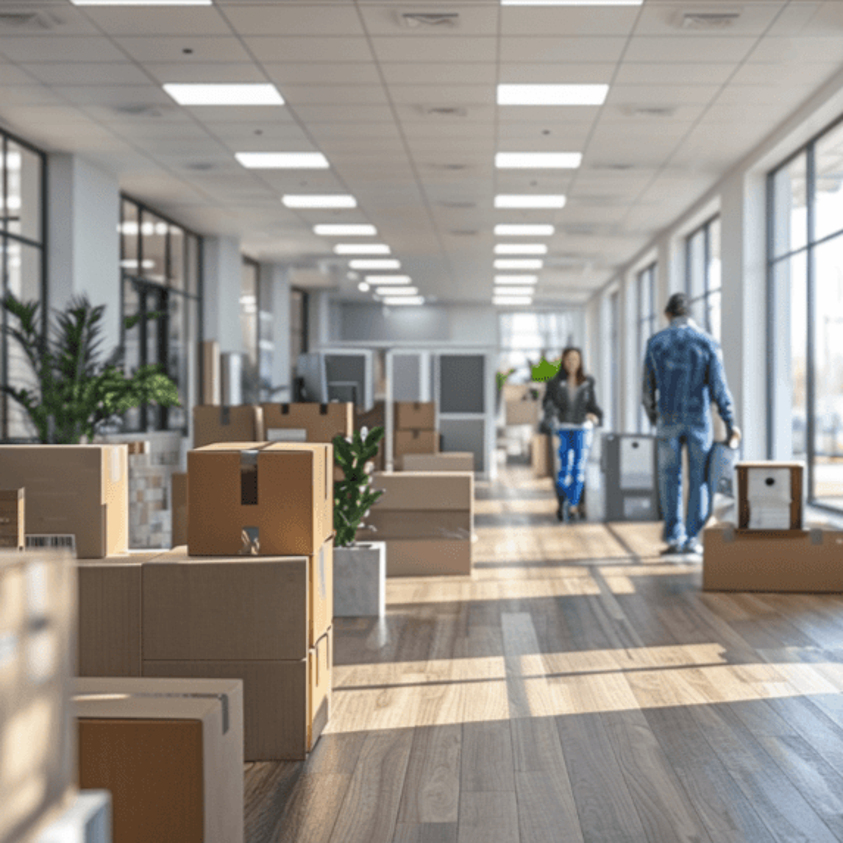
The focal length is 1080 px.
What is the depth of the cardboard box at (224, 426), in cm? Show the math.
Opposite edges: (193, 426), (262, 421)
True size ≈ 38.1 cm
Size in pixels = √((262 - 193)² + (426 - 421)²) = 69 px
Depth = focal length × true size / size in pixels = 1080 × 38.1 / 69 = 596.3 cm
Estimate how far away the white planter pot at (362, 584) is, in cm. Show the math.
Opposite edges: (359, 541), (359, 617)
True size ≈ 34.5 cm
Size in pixels = 617 - 541 = 76 px
Depth = focal length × true size / size in pixels = 1080 × 34.5 / 76 = 490.3 cm
